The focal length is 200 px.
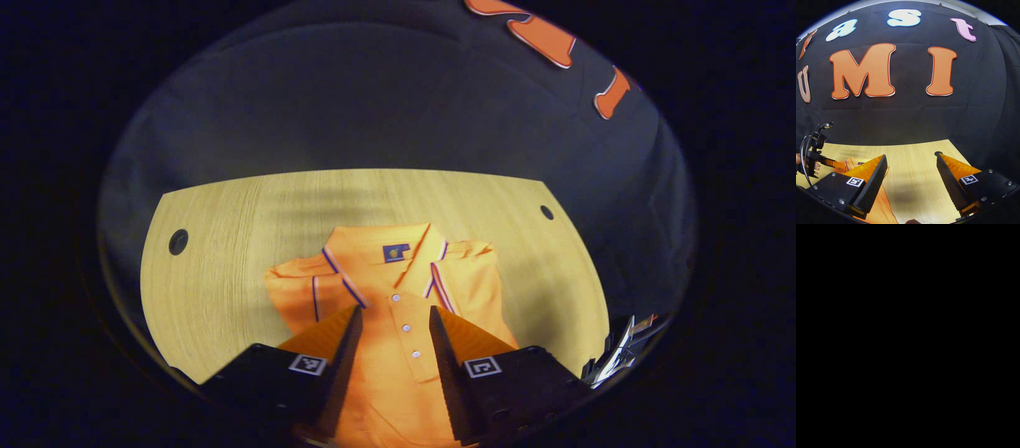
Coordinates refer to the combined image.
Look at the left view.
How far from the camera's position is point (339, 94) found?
0.207 meters

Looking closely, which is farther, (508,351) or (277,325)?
(277,325)

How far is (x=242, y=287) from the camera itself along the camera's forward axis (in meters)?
0.200

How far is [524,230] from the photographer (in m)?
0.381

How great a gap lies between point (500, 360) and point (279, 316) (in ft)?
0.793

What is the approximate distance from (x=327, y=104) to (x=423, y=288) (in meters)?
0.323

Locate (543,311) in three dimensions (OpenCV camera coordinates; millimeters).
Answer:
(271, 173, 268)

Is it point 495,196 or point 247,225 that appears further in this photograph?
point 495,196

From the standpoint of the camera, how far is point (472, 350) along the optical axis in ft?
0.274

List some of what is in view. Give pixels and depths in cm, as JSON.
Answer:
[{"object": "light wood-grain table", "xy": [261, 211], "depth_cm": 27.6}, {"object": "shirt", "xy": [399, 299], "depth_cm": 24.2}]

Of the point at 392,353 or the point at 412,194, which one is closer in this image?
the point at 392,353

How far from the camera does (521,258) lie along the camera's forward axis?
32.7cm

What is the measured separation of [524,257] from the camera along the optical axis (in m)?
0.331

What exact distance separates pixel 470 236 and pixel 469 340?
0.845ft

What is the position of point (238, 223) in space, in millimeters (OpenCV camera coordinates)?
(-263, -11, 250)

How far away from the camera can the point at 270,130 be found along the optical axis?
224 millimetres

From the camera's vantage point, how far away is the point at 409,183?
0.379 m

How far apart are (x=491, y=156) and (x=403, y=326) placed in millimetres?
428
